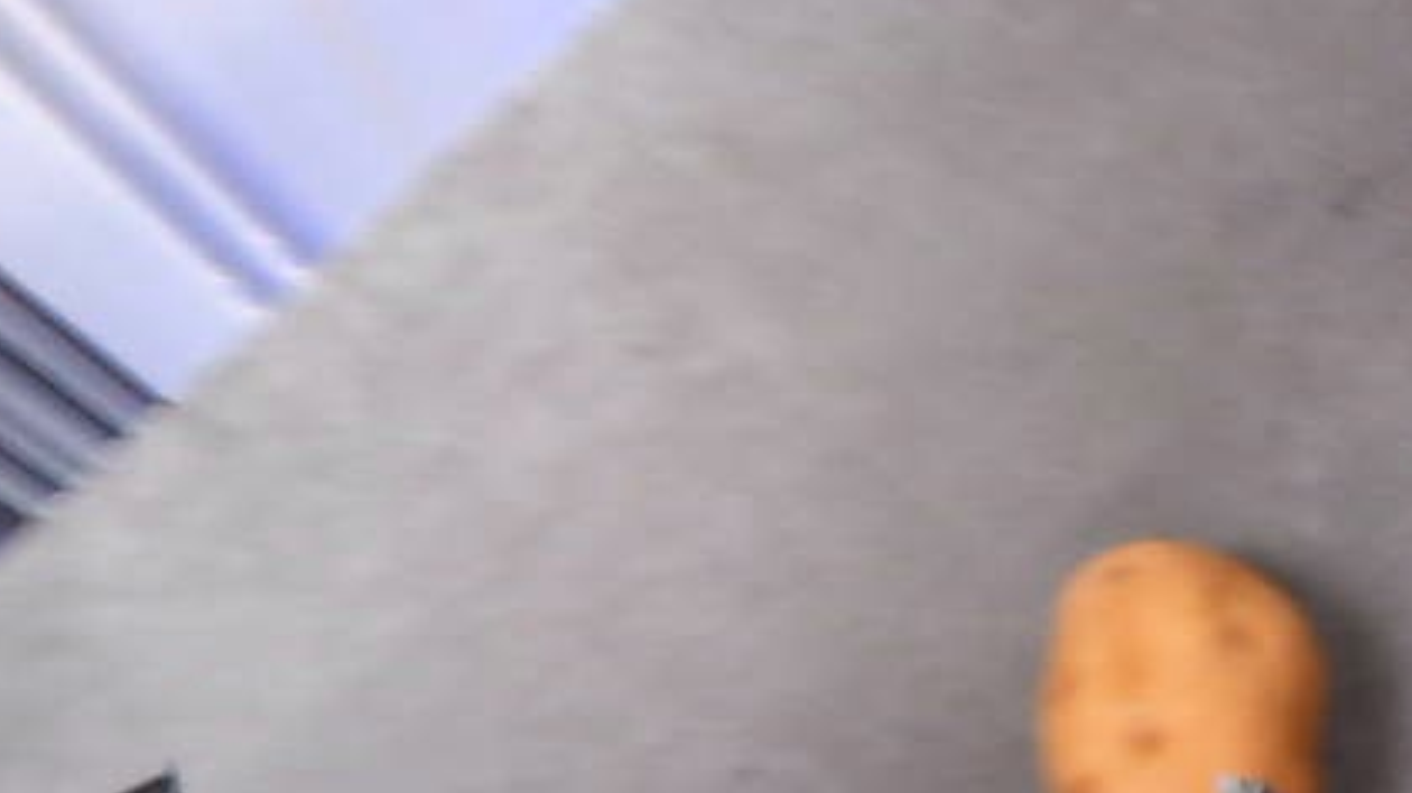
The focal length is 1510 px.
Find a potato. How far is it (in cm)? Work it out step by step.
Position in the image: (1188, 663)
Edges: (1040, 727), (1322, 727)
Span in pixels = 1322 − 1040 = 282 px
Physical span ≈ 6.2 cm
Depth = focal length × physical span / span in pixels = 1510 × 6.2 / 282 = 33.2 cm
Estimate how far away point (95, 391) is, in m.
1.29
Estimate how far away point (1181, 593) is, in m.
0.35
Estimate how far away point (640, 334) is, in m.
0.52
